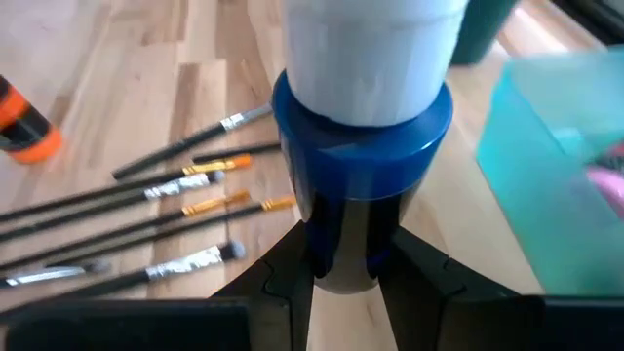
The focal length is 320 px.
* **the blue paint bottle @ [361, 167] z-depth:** 5 centimeters
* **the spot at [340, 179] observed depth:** 5 centimeters
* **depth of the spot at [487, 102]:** 26 centimeters
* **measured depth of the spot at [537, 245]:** 17 centimeters
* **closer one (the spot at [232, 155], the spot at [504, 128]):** The spot at [504, 128]
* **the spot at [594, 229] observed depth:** 13 centimeters
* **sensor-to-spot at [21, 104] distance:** 21 centimeters
